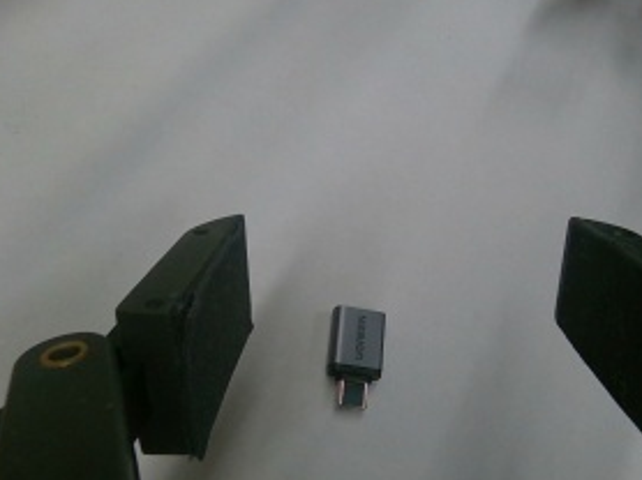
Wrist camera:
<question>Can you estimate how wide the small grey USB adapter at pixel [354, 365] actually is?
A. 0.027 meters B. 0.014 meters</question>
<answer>B.</answer>
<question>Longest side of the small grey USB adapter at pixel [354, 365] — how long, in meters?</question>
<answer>0.025 meters</answer>
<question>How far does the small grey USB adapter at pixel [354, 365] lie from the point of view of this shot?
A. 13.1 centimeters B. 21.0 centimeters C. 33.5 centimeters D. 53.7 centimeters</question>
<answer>A.</answer>
